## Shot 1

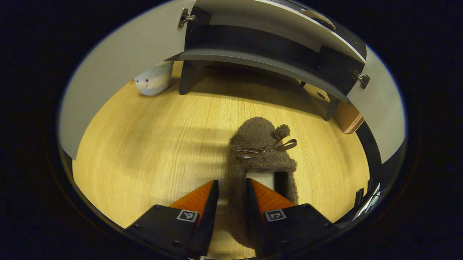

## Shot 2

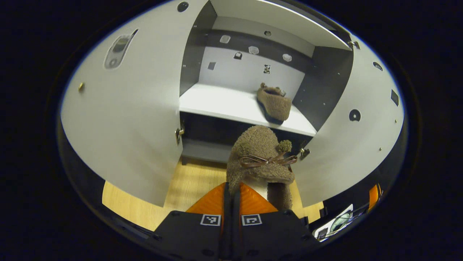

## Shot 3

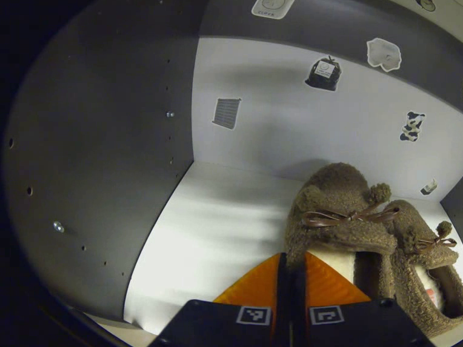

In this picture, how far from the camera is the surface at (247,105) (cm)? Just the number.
21.1
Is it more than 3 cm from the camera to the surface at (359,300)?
yes
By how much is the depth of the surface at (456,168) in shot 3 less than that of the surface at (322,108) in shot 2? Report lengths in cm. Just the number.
23.8
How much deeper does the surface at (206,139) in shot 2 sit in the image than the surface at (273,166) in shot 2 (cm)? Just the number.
35.7
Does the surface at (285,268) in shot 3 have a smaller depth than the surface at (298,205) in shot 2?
yes
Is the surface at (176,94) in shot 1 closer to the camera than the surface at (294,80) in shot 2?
yes
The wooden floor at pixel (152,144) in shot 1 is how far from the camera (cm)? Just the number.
18.1
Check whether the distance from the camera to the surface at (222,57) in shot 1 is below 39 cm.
yes
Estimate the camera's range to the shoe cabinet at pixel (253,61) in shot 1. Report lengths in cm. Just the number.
18.5
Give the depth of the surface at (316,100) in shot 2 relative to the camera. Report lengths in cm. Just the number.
43.2
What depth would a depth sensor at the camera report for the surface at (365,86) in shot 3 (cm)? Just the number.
15.2
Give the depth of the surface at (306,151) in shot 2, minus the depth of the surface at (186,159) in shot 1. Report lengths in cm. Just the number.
27.9
